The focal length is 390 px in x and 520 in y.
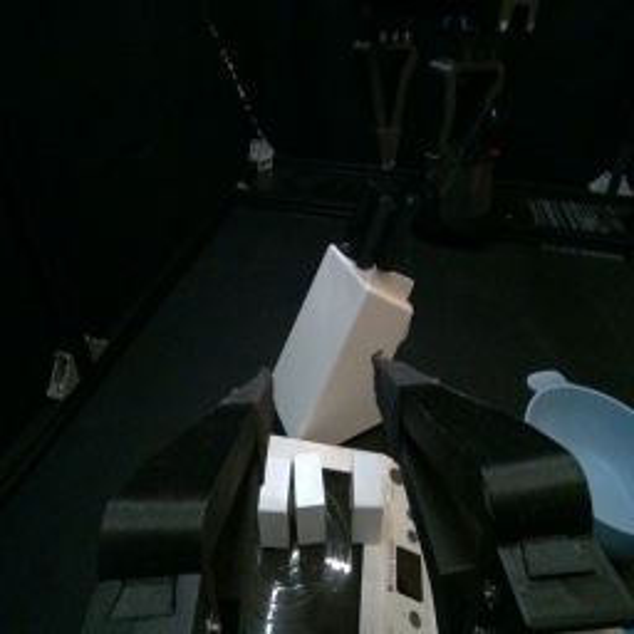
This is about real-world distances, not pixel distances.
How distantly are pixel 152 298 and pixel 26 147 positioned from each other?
0.200m

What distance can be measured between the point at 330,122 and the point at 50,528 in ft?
2.643

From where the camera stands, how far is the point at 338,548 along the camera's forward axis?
294mm

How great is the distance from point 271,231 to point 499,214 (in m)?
0.430

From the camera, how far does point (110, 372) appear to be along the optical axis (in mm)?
462

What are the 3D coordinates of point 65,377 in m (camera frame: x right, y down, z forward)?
(-0.279, 0.048, 0.425)

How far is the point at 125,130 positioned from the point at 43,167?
133 millimetres

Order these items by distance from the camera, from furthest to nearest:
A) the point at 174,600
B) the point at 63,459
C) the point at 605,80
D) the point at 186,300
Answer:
the point at 605,80, the point at 186,300, the point at 63,459, the point at 174,600

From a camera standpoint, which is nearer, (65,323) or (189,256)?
(65,323)

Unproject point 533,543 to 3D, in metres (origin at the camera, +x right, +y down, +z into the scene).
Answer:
(0.040, 0.031, 0.071)

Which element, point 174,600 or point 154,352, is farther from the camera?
point 154,352

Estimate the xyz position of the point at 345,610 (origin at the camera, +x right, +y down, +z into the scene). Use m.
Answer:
(0.019, 0.151, 0.266)

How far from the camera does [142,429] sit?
407mm

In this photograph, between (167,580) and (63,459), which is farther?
(63,459)

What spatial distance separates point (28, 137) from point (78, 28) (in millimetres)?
121

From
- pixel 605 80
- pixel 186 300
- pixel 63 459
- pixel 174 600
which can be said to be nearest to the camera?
pixel 174 600

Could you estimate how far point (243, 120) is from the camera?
854mm

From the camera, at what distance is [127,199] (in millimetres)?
519

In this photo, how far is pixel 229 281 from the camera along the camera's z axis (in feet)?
1.939

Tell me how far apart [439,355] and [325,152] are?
1.942ft

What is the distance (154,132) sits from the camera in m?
0.568

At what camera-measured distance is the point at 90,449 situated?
391 millimetres

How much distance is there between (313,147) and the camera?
37.55 inches
